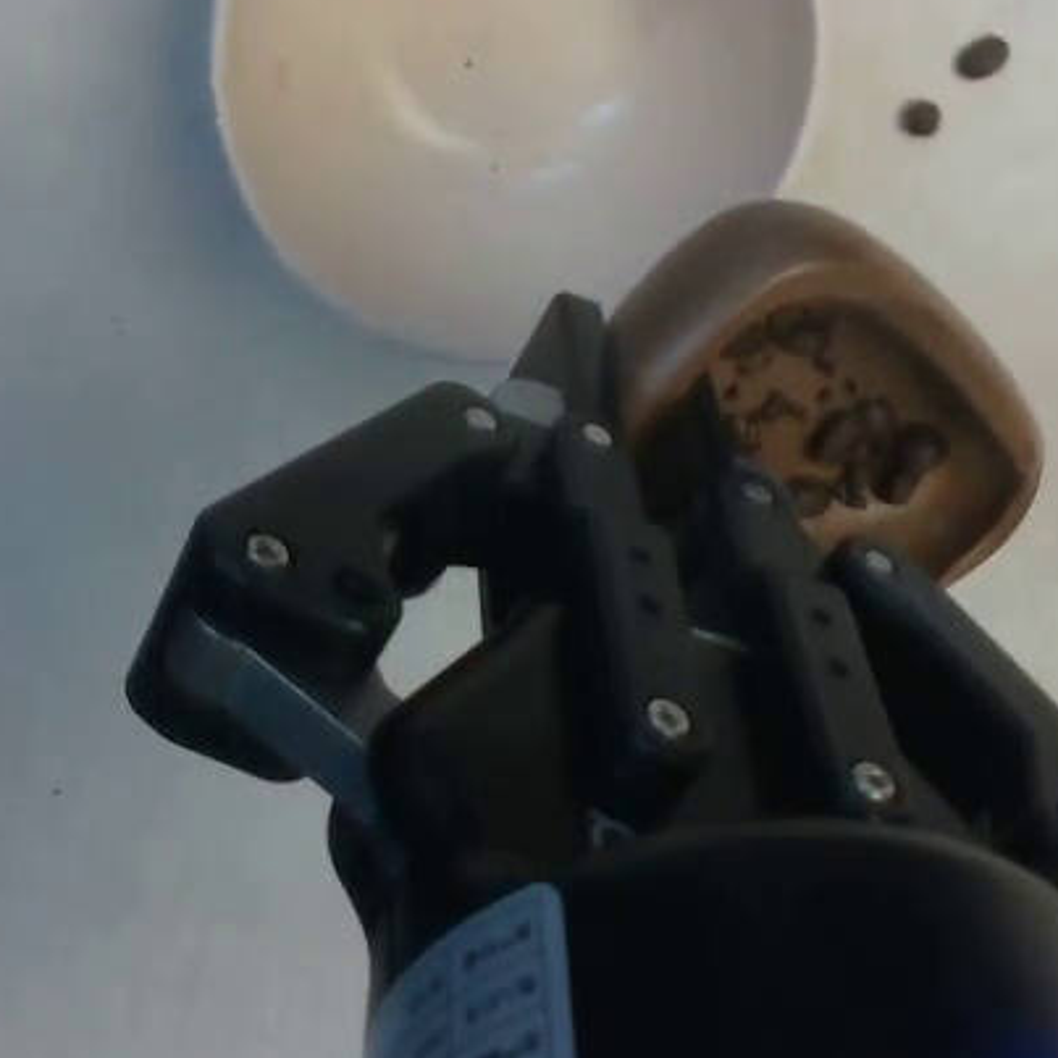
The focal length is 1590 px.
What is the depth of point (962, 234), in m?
0.39
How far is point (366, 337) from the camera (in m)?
0.40
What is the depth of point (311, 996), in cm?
51.6
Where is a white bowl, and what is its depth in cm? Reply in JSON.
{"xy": [465, 140], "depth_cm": 36.8}
